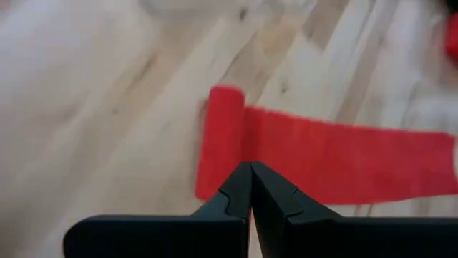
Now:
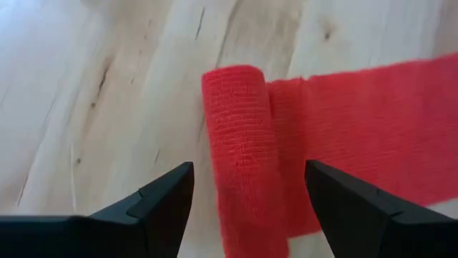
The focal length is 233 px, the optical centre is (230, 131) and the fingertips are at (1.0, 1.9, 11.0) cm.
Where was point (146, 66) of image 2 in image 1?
[176, 68]
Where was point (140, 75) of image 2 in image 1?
[172, 72]
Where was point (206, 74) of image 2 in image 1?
[213, 87]
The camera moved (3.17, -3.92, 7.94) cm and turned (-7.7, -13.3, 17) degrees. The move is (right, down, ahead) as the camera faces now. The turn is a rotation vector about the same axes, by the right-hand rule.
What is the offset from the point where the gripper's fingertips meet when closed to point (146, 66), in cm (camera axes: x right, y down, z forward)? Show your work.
Match in image 1: (176, 68)
Lens distortion: small
Corrected for the turn = (176, 68) rotated by (7.7, 13.3, -17) degrees = (209, 47)
Shift in x = 209 - 146 = 63 px
Pixels from centre = 209 - 230 = -21 px
Depth = (focal length * move right - pixels from centre * move ahead) / shift = (233 * 3.17 - (-21) * 7.94) / 63 = (738.61 - (-166.74)) / 63 = 905.35 / 63 = 14.4 cm
Right of the camera = (x - centre x) * depth / focal length = (146 - 230) * 14.4 / 233 = -5.2 cm
Down from the camera = (y - centre y) * depth / focal length = (66 - 131) * 14.4 / 233 = -4.0 cm
Offset = (right, down, depth) - fingertips = (-5.2, -4.0, 14.4) - (1.0, 1.9, 11.0) = (-6.2, -5.9, 3.4) cm
Between the fingers? no
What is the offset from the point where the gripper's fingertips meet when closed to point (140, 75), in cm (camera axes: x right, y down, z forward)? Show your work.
Match in image 1: (172, 72)
Lens distortion: small
Corrected for the turn = (172, 72) rotated by (7.7, 13.3, -17) degrees = (206, 53)
Shift in x = 206 - 140 = 66 px
Pixels from centre = 206 - 230 = -24 px
Depth = (focal length * move right - pixels from centre * move ahead) / shift = (233 * 3.17 - (-24) * 7.94) / 66 = (738.61 - (-190.56)) / 66 = 929.17 / 66 = 14.1 cm
Right of the camera = (x - centre x) * depth / focal length = (140 - 230) * 14.1 / 233 = -5.4 cm
Down from the camera = (y - centre y) * depth / focal length = (75 - 131) * 14.1 / 233 = -3.4 cm
Offset = (right, down, depth) - fingertips = (-5.4, -3.4, 14.1) - (1.0, 1.9, 11.0) = (-6.4, -5.3, 3.1) cm
Between the fingers? no
